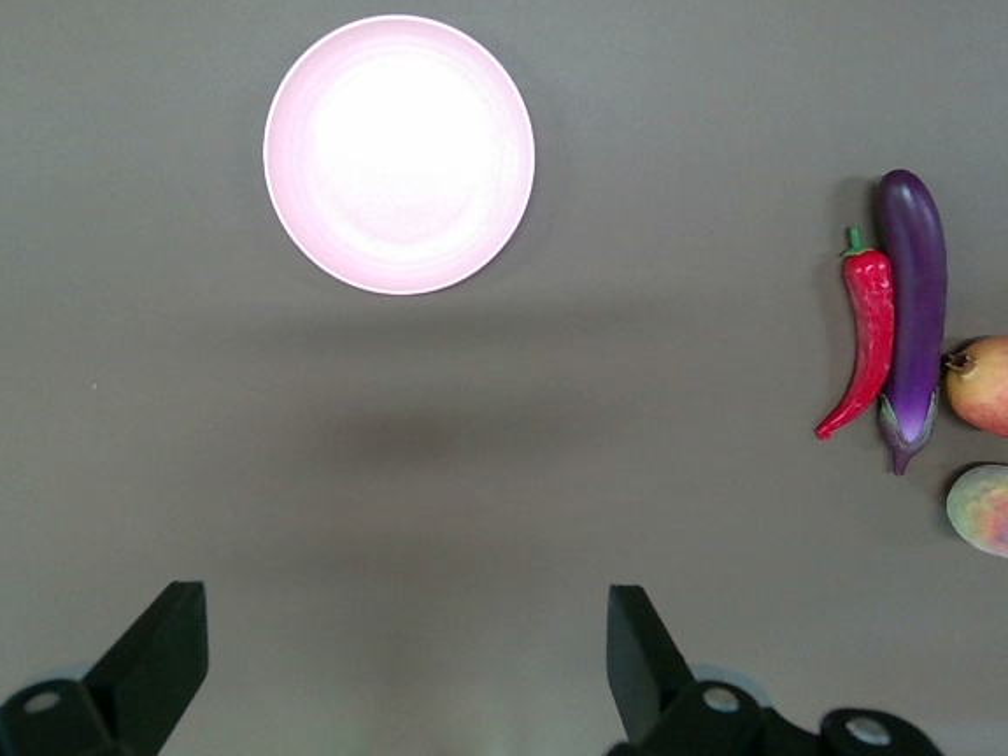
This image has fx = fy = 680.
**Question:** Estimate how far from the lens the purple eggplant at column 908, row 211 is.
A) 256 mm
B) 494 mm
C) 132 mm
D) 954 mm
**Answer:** B

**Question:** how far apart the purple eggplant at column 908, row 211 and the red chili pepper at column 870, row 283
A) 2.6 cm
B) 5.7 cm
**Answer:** B

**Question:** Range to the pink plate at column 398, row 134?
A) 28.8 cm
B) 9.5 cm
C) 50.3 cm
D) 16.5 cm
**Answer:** C

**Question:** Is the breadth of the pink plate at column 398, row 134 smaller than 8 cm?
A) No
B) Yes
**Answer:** A

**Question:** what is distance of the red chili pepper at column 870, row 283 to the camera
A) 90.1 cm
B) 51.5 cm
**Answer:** B

